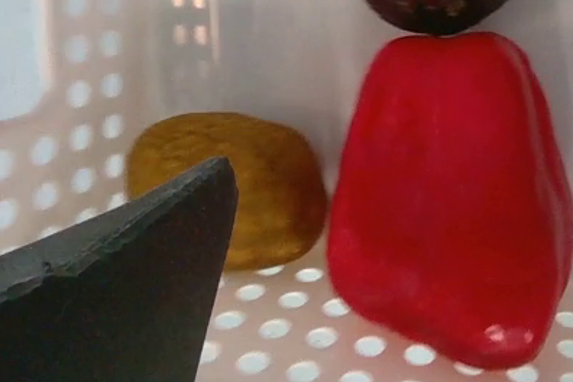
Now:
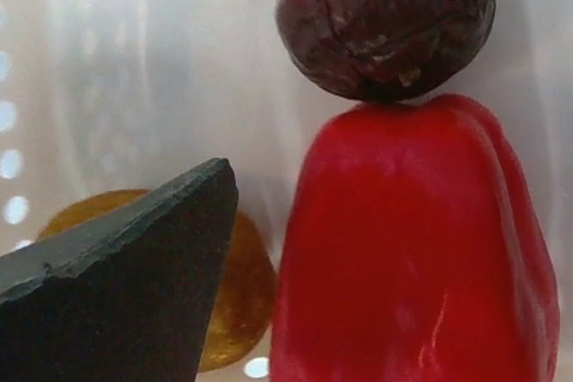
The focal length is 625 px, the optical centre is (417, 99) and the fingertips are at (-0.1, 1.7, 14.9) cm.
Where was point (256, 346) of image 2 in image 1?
[312, 249]
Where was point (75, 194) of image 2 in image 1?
[158, 116]
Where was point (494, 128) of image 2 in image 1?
[523, 56]
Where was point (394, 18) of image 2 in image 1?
out of view
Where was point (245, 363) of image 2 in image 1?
[299, 269]
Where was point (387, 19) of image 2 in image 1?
out of view
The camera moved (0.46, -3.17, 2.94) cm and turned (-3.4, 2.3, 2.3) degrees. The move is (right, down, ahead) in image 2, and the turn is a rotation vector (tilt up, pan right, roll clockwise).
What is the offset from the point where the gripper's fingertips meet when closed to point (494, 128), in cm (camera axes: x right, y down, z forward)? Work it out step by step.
Match in image 1: (523, 56)
Lens distortion: small
With the camera's turn undone = (523, 56) rotated by (3.4, -2.3, -2.3) degrees = (495, 15)
Parallax in y = 15 - 128 = -113 px
Pixels from centre = 15 - 99 = -84 px
Depth = (focal length * move down - pixels from centre * move ahead) / parallax = (625 * (-3.17) - (-84) * 2.94) / (-113) = (-1981.25 - (-246.96)) / (-113) = -1734.29 / (-113) = 15.3 cm
Right of the camera = (x - centre x) * depth / focal length = (494 - 417) * 15.3 / 625 = 1.9 cm
Down from the camera = (y - centre y) * depth / focal length = (128 - 99) * 15.3 / 625 = 0.7 cm
From the fingertips = (right, down, depth) - fingertips = (1.9, 0.7, 15.3) - (-0.1, 1.7, 14.9) = (2.0, -1.0, 0.4) cm
Between the fingers? maybe
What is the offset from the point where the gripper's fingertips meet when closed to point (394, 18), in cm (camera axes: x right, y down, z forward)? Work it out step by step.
Match in image 1: out of view, so can't triangulate
Depth by eye ~ 13.0 cm
Right of the camera = (x - centre x) * depth / focal length = (394 - 417) * 13.0 / 625 = -0.5 cm
Down from the camera = (y - centre y) * depth / focal length = (18 - 99) * 13.0 / 625 = -1.7 cm
From the fingertips = (right, down, depth) - fingertips = (-0.5, -1.7, 13.0) - (-0.1, 1.7, 14.9) = (-0.4, -3.4, -1.9) cm
Between the fingers? no
